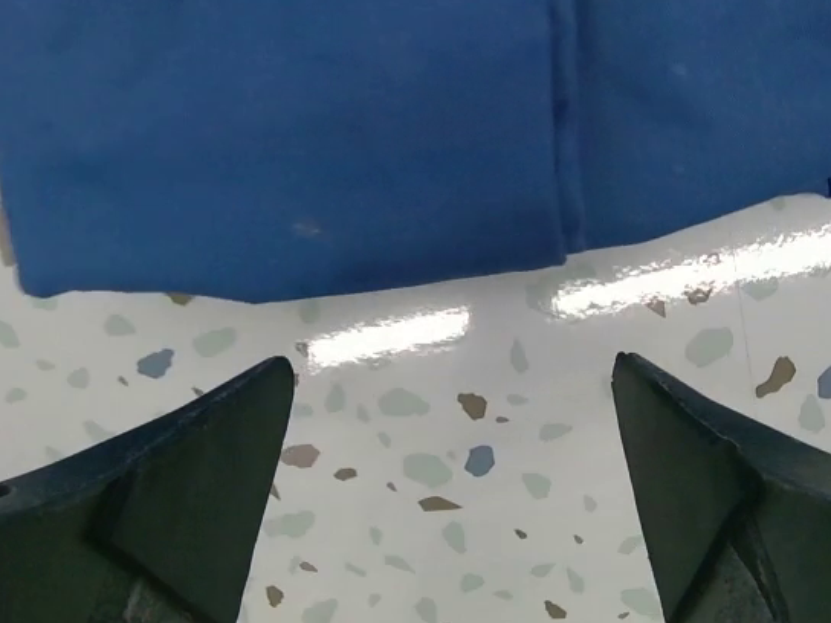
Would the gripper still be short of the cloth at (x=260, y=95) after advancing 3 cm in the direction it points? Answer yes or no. Yes
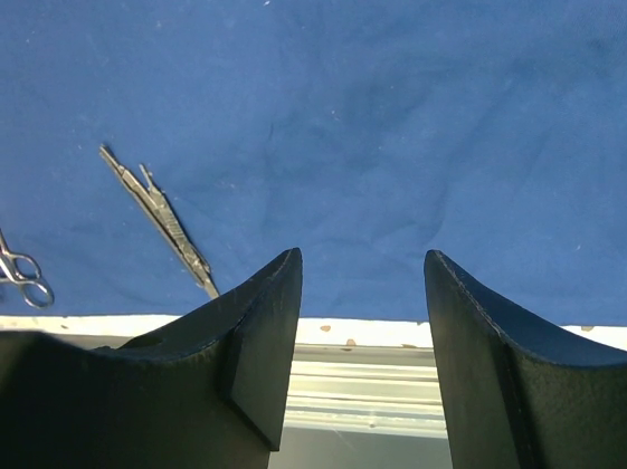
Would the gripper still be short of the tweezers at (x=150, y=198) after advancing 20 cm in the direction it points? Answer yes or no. No
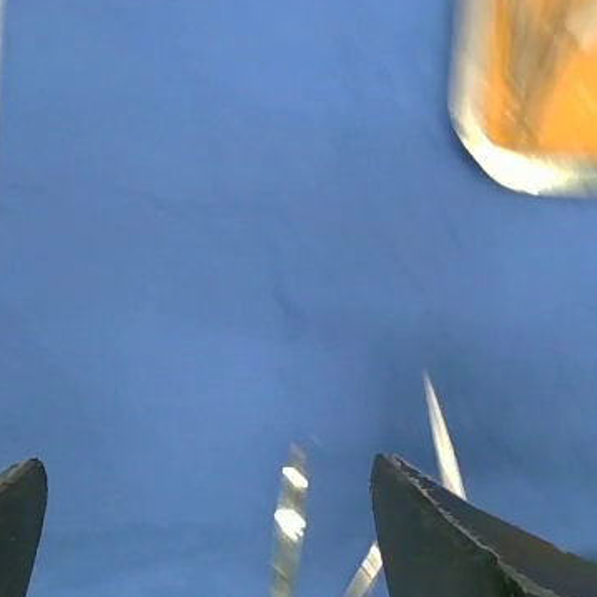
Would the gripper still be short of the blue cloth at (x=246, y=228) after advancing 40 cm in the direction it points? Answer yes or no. No
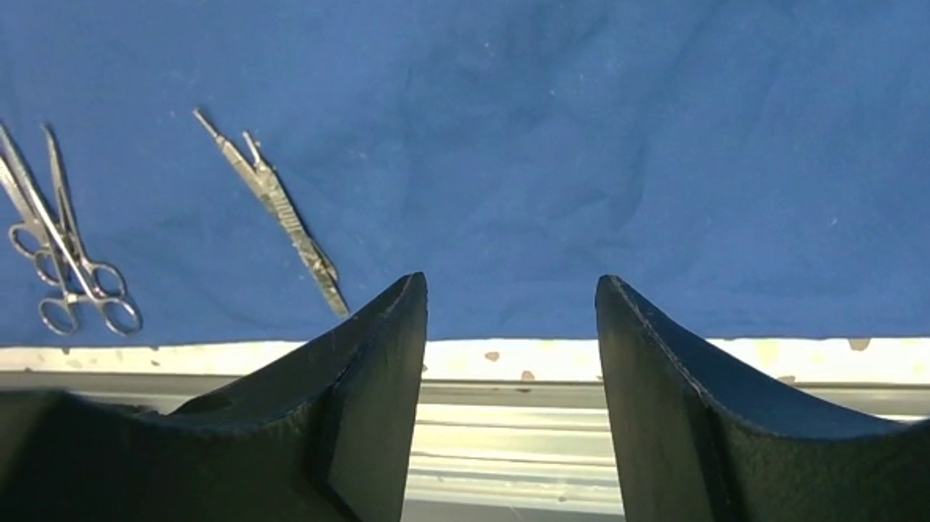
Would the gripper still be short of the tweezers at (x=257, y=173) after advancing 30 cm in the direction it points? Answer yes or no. No
